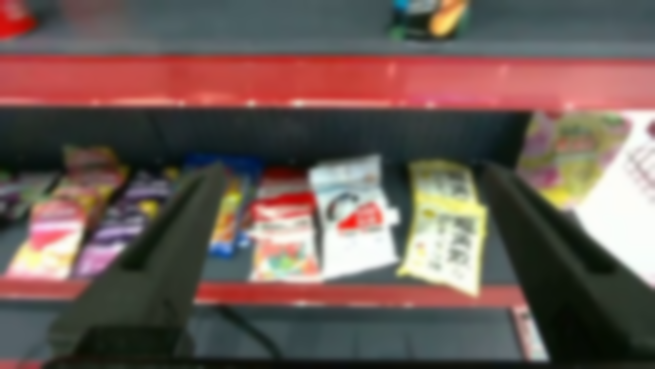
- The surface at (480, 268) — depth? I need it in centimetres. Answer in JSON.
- {"result_cm": 59.5}
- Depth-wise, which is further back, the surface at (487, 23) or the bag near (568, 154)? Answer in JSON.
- {"result": "bag near (568, 154)"}
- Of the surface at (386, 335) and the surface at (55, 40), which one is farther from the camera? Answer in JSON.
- {"result": "surface at (386, 335)"}
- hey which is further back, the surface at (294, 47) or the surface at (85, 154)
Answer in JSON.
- {"result": "surface at (85, 154)"}
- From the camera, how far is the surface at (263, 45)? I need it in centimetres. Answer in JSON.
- {"result_cm": 27.6}
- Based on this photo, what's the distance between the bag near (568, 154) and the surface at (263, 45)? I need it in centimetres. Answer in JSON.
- {"result_cm": 61.2}
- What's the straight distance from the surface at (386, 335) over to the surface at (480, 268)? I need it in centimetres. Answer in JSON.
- {"result_cm": 40.6}
